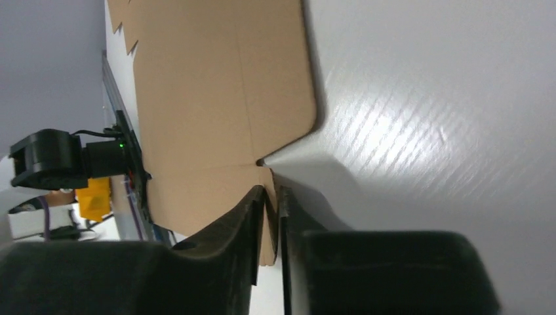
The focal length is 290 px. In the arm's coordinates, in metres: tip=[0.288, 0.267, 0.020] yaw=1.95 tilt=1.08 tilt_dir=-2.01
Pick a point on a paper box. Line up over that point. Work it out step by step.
Paper box: pixel (209, 86)
Going straight down, the gripper lands at: (285, 189)
Gap right in the image ~ -0.088 m
Gap up in the image ~ 0.060 m
Image right, in the arm's axes = (cos(yaw), sin(yaw)) = (cos(1.95), sin(1.95)) = (-0.370, 0.929)
Image up, in the arm's axes = (-sin(yaw), cos(yaw)) = (-0.929, -0.370)
Move = gap right * image right + gap up * image up = -0.088 * (-0.370, 0.929) + 0.060 * (-0.929, -0.370) = (-0.023, -0.104) m
New position = tip + move = (0.288, 0.267) + (-0.023, -0.104) = (0.265, 0.163) m
Distance to move = sqrt((-0.023)**2 + (-0.104)**2) = 0.107 m
Lined up before moving (within 0.02 m)? 0.107 >= 0.02, so no
